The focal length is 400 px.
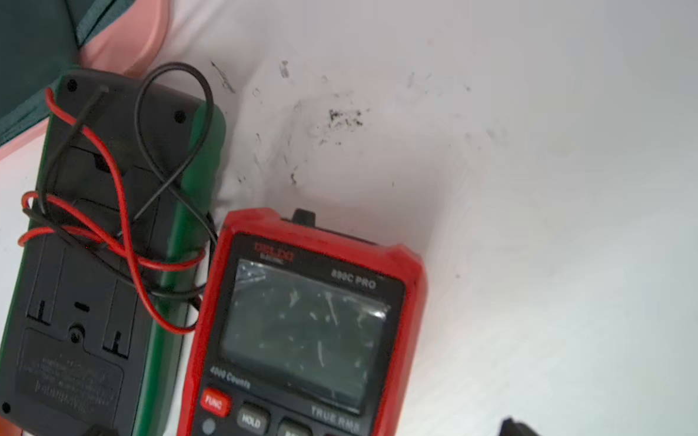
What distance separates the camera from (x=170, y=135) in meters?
0.165

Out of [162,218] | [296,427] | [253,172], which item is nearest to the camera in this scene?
[296,427]

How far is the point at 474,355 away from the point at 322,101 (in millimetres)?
127

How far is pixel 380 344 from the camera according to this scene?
0.451ft

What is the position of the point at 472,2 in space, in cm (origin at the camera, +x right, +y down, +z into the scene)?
(5.3, -8.9, 18.2)

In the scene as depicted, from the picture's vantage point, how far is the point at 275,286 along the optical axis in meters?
0.143

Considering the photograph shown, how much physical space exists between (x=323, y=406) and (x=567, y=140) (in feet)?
0.457

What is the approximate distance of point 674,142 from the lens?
6.71 inches

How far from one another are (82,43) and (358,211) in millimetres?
177

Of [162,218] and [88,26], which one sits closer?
[162,218]

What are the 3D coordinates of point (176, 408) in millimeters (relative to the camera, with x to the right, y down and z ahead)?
(-91, 94, 200)

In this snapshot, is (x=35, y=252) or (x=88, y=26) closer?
(x=35, y=252)

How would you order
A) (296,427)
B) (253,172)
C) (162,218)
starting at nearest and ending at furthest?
1. (296,427)
2. (162,218)
3. (253,172)

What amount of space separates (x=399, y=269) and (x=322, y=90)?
95 mm

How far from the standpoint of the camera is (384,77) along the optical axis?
18.7 cm

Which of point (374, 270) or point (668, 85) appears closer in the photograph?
point (374, 270)

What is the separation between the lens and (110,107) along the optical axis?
0.167 m

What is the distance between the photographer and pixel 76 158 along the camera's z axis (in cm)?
17.0

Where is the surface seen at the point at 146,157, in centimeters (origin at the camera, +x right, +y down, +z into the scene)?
(-8.8, -2.4, 16.2)

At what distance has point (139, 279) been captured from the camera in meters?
0.159

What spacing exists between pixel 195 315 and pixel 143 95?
0.102 metres

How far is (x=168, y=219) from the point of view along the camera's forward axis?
0.543ft

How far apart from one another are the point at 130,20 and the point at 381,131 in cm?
14.9
